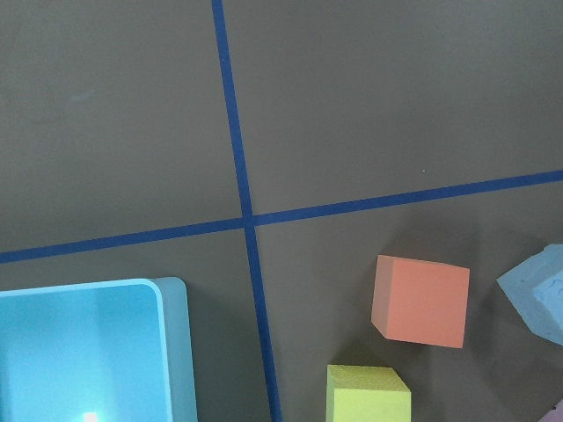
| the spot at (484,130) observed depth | 38.4 centimetres |
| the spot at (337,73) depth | 38.7 centimetres |
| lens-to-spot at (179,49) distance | 39.1 centimetres |
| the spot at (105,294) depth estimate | 38.1 centimetres |
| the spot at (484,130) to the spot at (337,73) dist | 14.8 centimetres |
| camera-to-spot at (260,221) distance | 38.3 centimetres |
